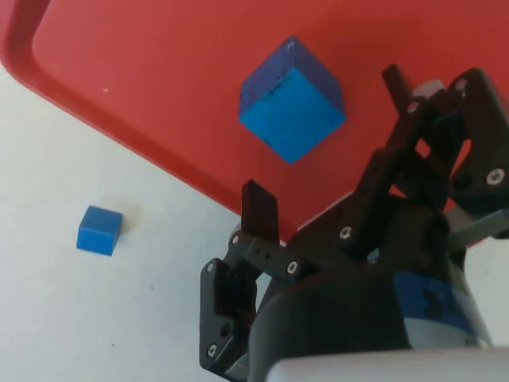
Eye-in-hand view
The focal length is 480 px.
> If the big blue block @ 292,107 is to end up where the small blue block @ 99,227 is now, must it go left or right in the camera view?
left
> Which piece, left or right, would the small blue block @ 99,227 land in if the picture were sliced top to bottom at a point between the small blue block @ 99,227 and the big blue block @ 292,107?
left
